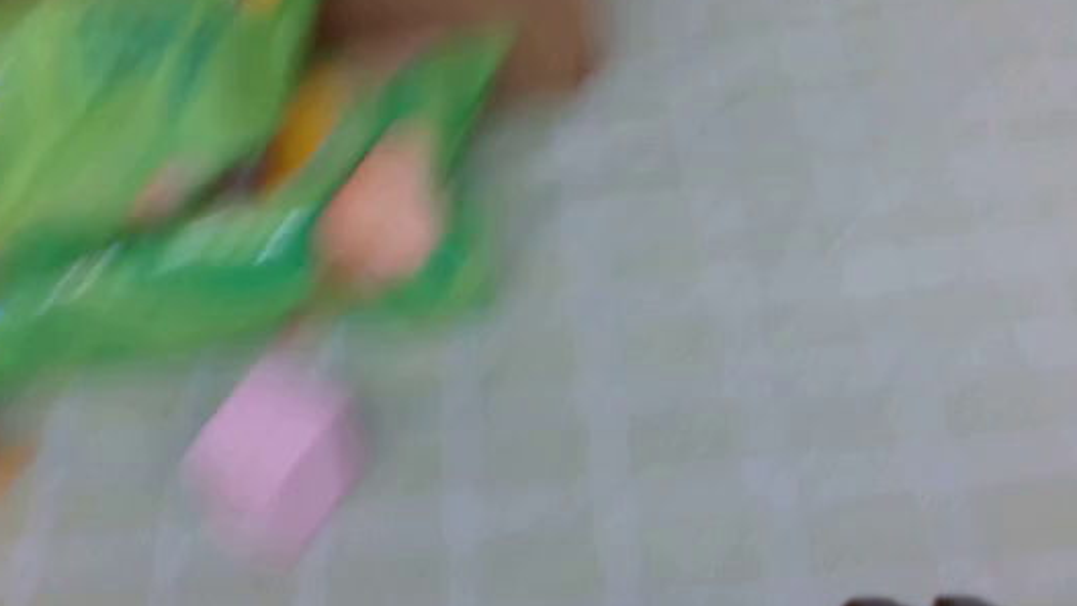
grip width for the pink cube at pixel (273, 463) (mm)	48
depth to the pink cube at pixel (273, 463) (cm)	37.3
